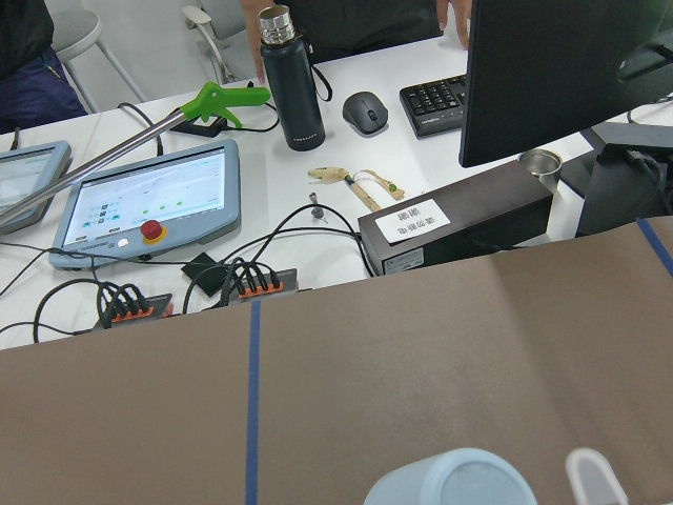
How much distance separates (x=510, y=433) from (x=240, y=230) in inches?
19.27

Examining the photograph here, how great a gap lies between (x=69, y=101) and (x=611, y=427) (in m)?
1.448

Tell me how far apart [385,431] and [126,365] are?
0.266 metres

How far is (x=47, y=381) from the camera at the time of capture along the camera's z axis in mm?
488

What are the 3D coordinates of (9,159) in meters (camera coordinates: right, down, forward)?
(-0.643, -0.179, 0.950)

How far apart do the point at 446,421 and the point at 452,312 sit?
4.14 inches

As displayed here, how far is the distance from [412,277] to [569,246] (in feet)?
0.521

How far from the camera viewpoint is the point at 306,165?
818 millimetres

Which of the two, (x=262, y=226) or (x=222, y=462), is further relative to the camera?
(x=262, y=226)

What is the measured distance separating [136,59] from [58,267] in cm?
176.3

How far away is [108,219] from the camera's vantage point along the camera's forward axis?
2.531 ft

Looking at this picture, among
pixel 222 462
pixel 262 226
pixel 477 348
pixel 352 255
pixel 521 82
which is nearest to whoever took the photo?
pixel 222 462

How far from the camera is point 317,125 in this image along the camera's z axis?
82.4cm

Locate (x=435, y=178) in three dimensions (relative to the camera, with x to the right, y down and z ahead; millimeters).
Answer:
(150, -111, 742)

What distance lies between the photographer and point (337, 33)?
1.032m

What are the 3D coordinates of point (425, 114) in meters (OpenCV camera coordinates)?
(0.149, -0.232, 0.826)

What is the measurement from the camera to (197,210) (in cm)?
74.4

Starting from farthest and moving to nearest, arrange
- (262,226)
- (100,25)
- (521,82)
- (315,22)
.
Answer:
(100,25) > (315,22) > (262,226) > (521,82)

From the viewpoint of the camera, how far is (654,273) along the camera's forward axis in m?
0.450

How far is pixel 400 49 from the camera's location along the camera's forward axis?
102.1cm

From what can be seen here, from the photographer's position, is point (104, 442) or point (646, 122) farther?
point (646, 122)

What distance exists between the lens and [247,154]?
870 mm

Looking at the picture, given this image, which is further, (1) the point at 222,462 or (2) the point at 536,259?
(2) the point at 536,259
